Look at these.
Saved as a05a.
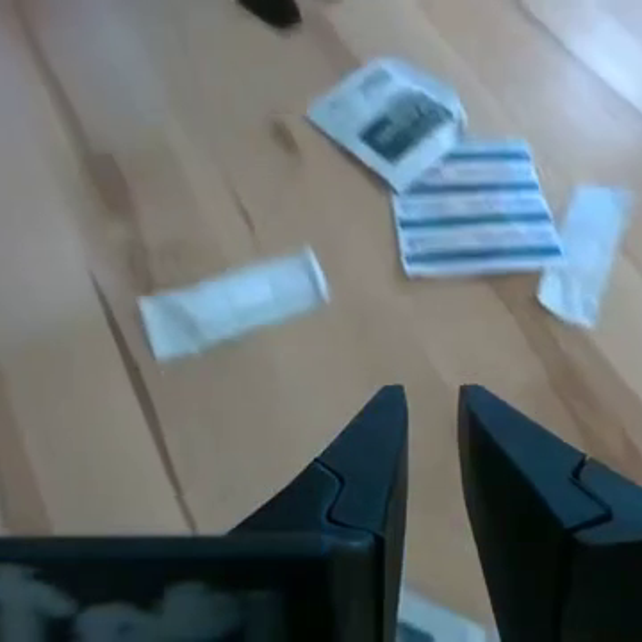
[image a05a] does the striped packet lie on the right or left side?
right
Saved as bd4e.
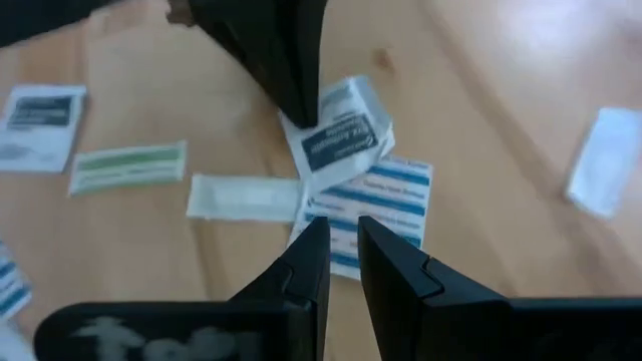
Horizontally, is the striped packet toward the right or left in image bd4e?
left
